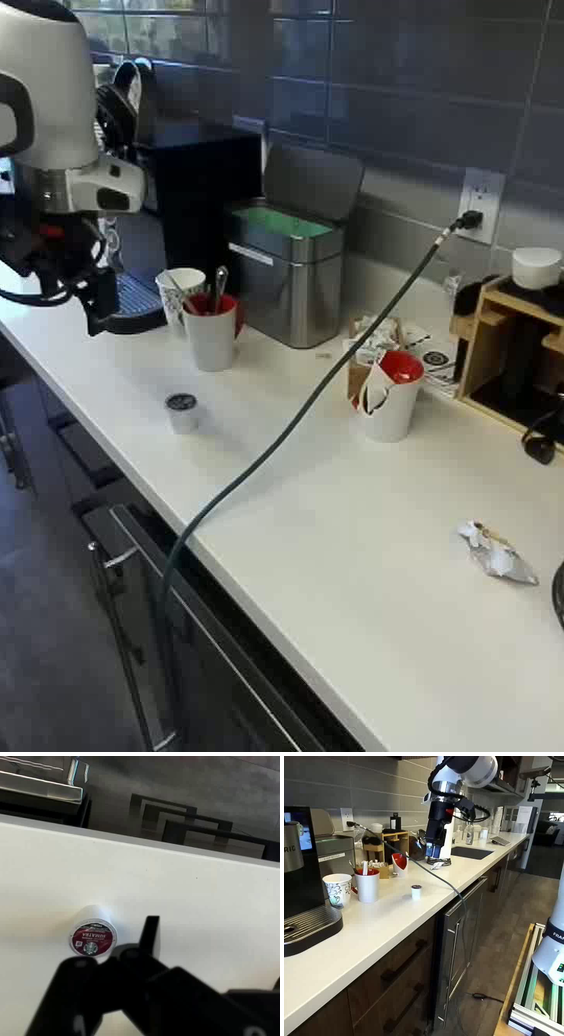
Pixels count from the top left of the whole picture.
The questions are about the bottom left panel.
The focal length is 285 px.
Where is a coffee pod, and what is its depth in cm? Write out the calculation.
Position in the image: (94, 936)
Edge pixels: (74, 925), (116, 940)
Span in pixels = sqrt((116 - 74)**2 + (940 - 925)**2) = 45 px
Physical span ~ 4.8 cm
Distance from the camera = focal length * physical span / span in pixels = 285 * 4.8 / 45 = 30.4 cm
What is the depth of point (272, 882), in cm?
38.7
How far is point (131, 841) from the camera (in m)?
0.333
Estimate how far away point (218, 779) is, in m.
1.137
